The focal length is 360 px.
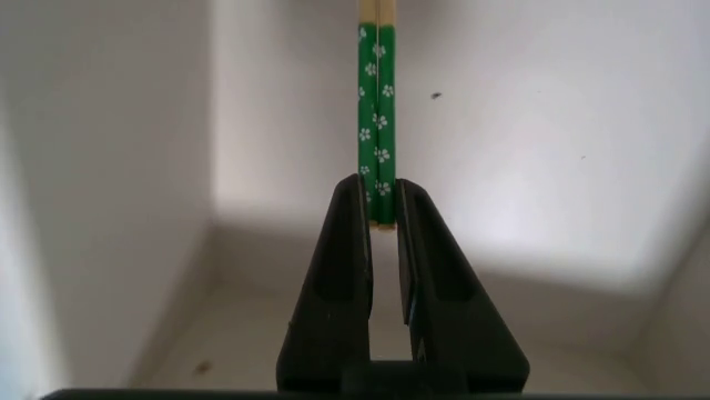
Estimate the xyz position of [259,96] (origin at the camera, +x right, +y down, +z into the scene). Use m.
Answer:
(-0.061, -0.067, 0.237)

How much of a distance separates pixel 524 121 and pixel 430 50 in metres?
0.076

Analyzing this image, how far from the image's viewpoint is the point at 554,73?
0.725ft

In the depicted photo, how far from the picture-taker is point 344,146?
0.814 ft

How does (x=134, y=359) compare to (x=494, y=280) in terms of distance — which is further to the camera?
(x=494, y=280)

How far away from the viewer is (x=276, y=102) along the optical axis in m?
0.239

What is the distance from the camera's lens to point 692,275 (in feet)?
0.760

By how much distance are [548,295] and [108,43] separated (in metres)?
0.314

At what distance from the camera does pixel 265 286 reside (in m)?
0.285

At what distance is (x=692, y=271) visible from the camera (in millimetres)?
232

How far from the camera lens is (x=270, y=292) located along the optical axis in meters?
0.281

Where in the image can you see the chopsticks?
[375,100]

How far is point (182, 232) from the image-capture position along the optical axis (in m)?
0.227

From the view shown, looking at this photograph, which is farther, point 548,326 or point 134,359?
point 548,326

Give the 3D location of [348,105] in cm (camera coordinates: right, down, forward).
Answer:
(-0.3, -6.1, 23.7)

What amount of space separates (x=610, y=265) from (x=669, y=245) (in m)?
0.037

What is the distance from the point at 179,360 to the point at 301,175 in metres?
0.140
